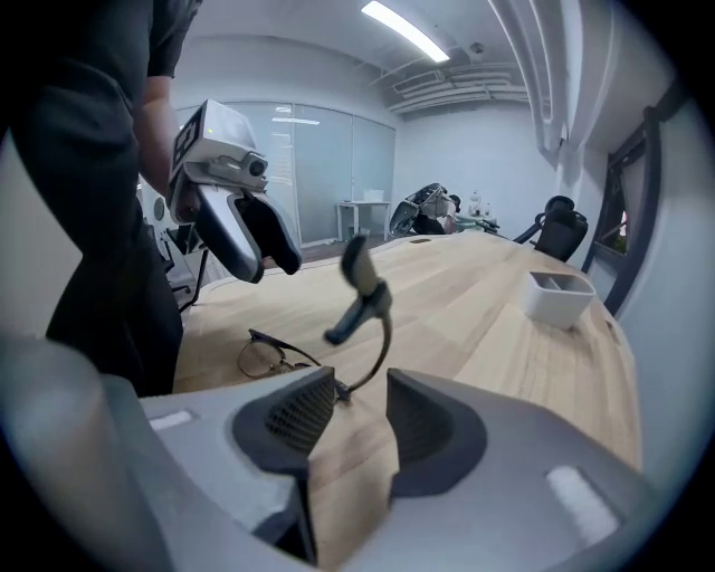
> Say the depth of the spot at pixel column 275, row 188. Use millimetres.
about 2312 millimetres
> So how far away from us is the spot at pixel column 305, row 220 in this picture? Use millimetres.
about 2840 millimetres
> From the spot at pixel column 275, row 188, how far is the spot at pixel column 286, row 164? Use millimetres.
about 423 millimetres
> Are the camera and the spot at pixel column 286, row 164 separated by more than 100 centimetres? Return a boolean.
true
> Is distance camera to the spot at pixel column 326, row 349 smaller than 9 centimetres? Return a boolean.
false
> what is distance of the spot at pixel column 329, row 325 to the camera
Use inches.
about 8.9 inches
